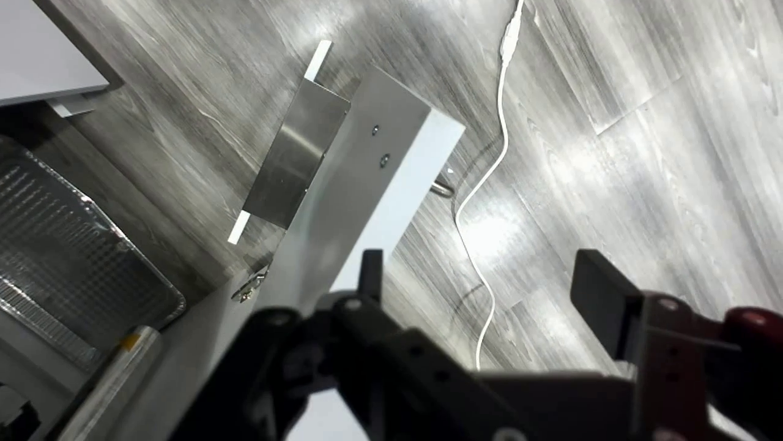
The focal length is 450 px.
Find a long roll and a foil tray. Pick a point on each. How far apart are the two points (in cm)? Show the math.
Long roll: pixel (113, 380), depth: about 74.1 cm
Foil tray: pixel (55, 258), depth: about 101.9 cm
Difference in the image plane: about 35.4 cm
Depth difference = 101.9 - 74.1 = 27.8 cm
Distance = sqrt(difference in the image plane^2 + depth difference^2) = sqrt(35.4^2 + 27.8^2) = 45.0 cm
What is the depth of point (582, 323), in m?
1.25
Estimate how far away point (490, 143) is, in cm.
103.7
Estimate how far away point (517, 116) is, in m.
1.02
